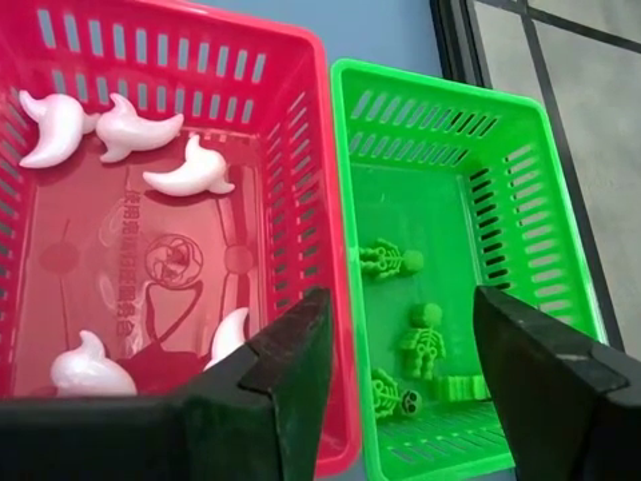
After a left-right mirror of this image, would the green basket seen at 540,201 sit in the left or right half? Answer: left
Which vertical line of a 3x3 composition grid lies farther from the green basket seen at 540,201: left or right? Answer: left
